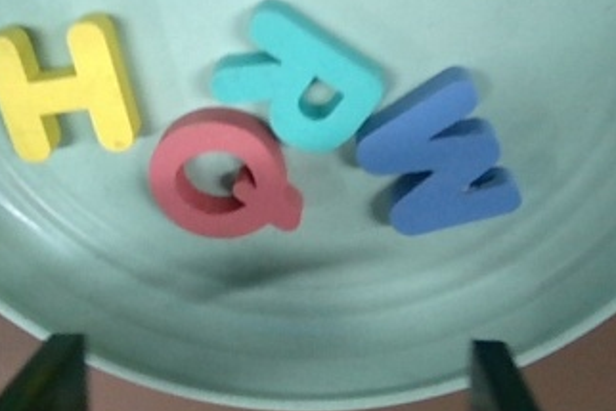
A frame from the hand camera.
The span of the pink letter from edge to edge is 3.3cm.
The estimated depth of the pink letter from the camera is 17.9cm.
